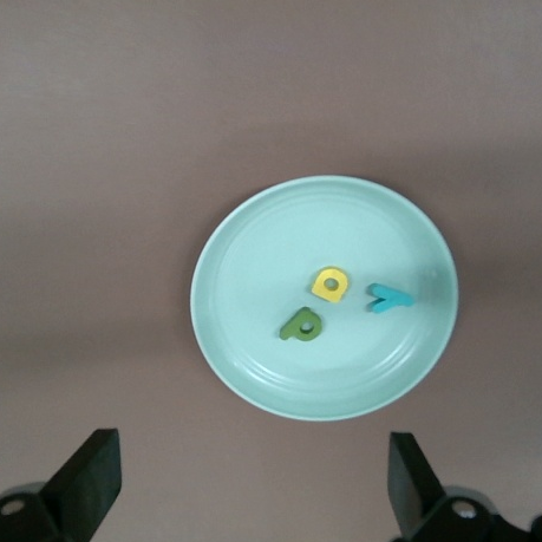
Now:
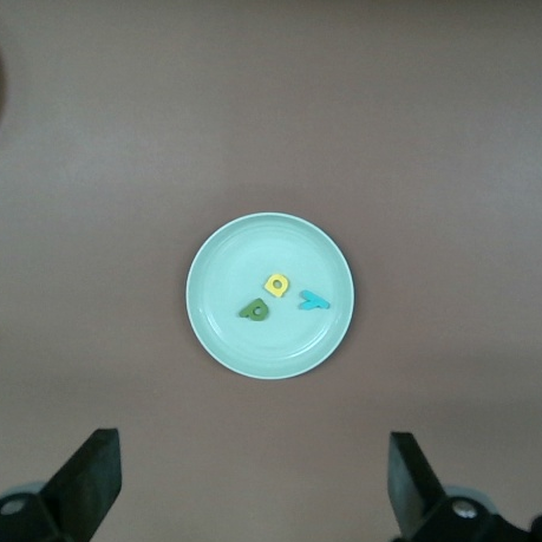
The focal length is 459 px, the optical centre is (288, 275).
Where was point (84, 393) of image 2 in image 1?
hidden
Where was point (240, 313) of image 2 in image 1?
[279, 333]
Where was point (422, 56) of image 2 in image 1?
out of view
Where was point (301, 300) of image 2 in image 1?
[371, 299]
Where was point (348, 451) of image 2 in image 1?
[455, 477]
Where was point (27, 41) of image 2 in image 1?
out of view
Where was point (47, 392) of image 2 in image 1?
[34, 469]
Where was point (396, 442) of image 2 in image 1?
on the gripper
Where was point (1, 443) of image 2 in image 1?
out of view
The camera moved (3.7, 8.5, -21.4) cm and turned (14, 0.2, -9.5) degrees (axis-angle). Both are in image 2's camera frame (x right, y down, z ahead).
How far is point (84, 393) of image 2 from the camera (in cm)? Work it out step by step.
Same point in image 1: hidden, so can't triangulate
Depth by eye: about 58.4 cm
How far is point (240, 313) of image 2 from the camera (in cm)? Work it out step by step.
Same point in image 1: (279, 333)
Lens distortion: small
With the camera's turn undone = (279, 333) rotated by (-14, -0.2, 9.5) degrees = (257, 450)
Shift in y = 450 - 313 = 137 px
Pixels from centre = 450 - 275 = 175 px
Depth = (focal length * move down - pixels from centre * move ahead) / shift = (459 * 8.5 - 175 * (-21.4)) / 137 = (3901.5 - (-3745)) / 137 = 7646.5 / 137 = 55.8 cm
